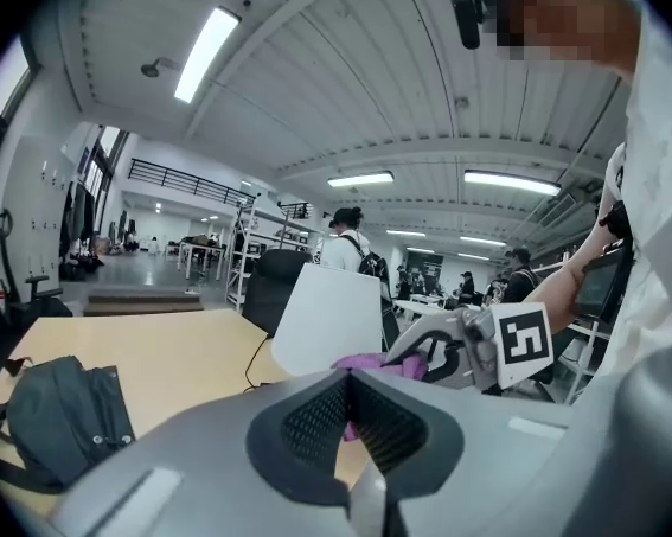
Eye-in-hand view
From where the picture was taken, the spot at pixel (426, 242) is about 4.39 metres away.
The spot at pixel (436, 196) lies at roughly 3.11 metres from the camera.
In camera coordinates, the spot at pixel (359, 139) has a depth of 2.17 metres.
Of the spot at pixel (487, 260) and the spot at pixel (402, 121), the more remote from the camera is the spot at pixel (487, 260).
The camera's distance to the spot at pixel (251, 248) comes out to 3.25 metres.
